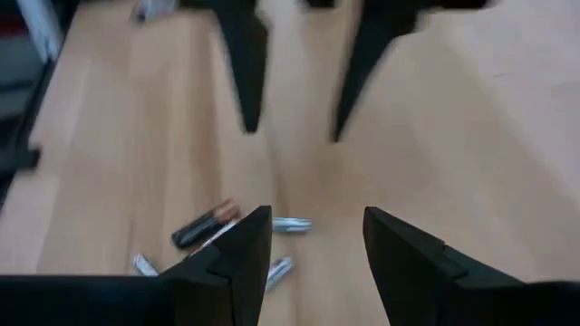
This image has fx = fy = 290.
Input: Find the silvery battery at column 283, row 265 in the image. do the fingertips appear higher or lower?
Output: Higher
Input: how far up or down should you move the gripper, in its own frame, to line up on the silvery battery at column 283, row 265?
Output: Down 7.2 cm
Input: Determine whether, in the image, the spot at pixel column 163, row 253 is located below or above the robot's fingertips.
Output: Below
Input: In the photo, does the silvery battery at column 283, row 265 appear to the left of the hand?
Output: Yes
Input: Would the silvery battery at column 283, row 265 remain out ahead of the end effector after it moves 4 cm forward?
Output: Yes
